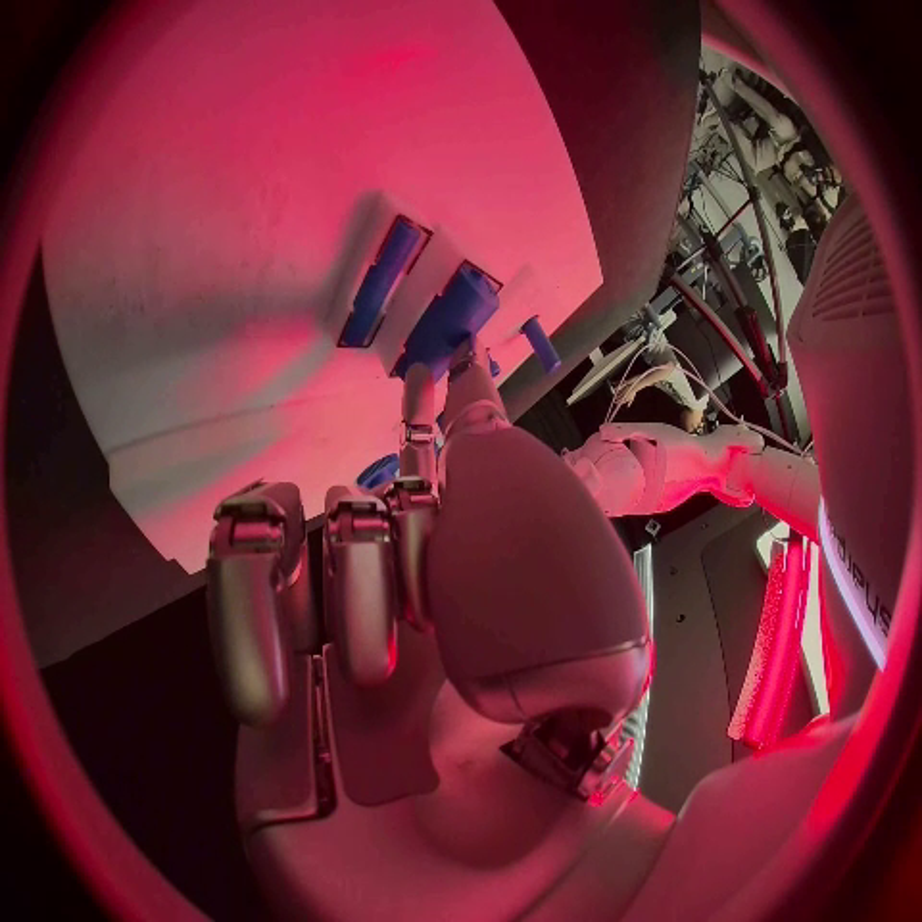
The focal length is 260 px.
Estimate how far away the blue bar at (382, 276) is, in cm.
10.4
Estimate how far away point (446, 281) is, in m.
0.105
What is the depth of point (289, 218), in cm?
6.0
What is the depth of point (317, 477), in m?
0.238
